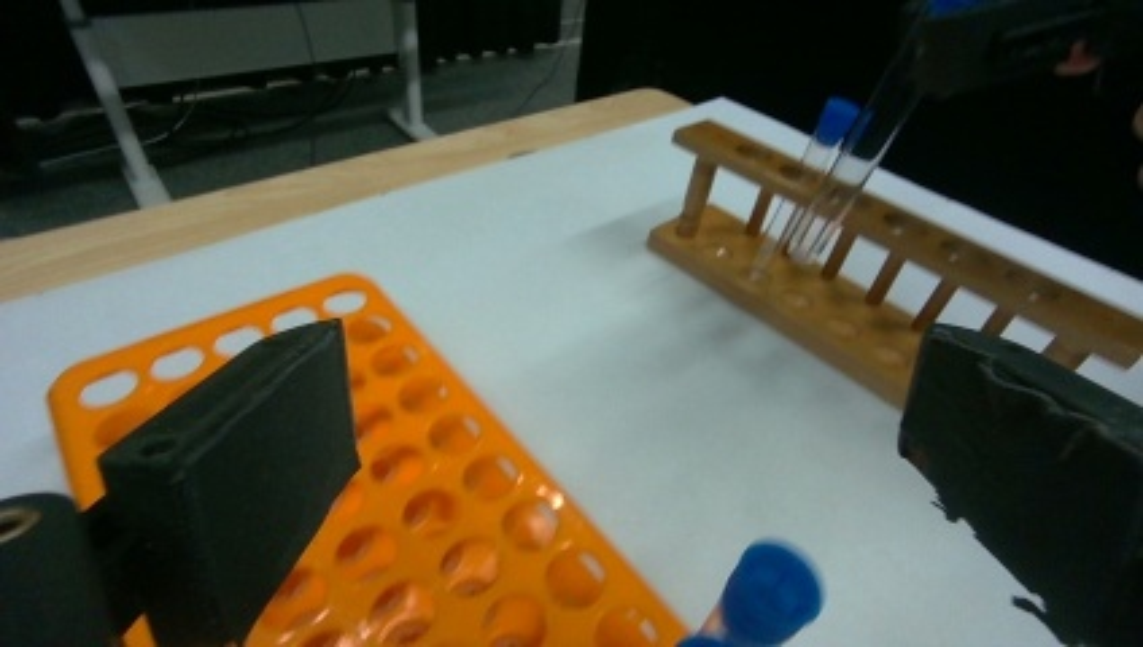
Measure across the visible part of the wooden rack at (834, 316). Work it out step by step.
Actual span ~ 8.9 cm
Opposite edges: (847, 374), (918, 219)
Span in pixels = sqrt((918 - 847)**2 + (374 - 219)**2) = 170 px
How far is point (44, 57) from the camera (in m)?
1.603
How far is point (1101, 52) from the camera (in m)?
0.174
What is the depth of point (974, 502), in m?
0.075
